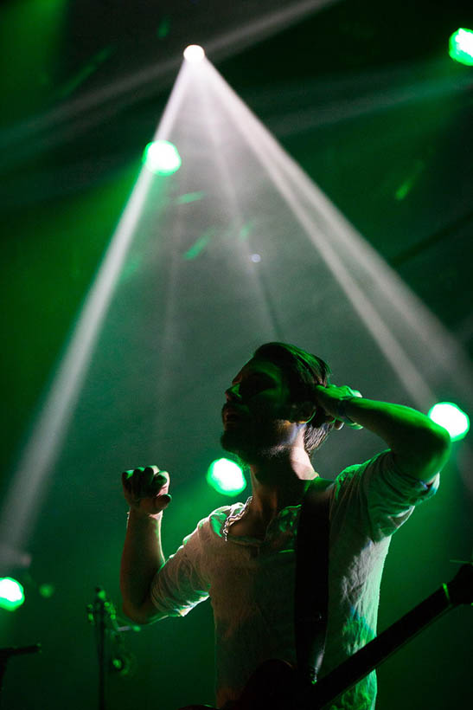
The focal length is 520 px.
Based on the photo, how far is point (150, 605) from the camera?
202cm

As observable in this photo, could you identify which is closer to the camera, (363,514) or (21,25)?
(363,514)

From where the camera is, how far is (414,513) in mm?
3742

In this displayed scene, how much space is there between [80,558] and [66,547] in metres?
0.16

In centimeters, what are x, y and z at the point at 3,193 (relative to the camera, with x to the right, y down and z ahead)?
(-183, -127, 412)

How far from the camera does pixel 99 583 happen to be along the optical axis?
4477mm

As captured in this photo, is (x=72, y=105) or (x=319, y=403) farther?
(x=72, y=105)

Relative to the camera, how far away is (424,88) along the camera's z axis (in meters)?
3.47

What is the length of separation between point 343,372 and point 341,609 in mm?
2695

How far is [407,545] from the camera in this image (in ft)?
12.3

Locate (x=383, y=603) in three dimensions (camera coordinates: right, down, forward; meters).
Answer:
(1.05, 1.77, 3.71)

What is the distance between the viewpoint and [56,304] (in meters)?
4.45

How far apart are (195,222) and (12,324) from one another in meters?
1.80

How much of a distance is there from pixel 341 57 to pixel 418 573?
356 cm

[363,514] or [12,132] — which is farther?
[12,132]

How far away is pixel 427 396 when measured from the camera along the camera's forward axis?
12.2 ft

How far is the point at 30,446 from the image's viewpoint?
4.47 metres

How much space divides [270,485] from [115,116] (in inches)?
122

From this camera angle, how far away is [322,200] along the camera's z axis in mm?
3963

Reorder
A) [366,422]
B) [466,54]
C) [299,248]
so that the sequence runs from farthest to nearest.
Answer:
[299,248] → [466,54] → [366,422]

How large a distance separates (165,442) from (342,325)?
1798 mm

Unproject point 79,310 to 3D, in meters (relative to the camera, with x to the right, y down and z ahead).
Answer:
(-1.34, -0.38, 4.44)

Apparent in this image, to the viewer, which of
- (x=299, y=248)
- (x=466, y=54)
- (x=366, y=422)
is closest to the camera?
(x=366, y=422)
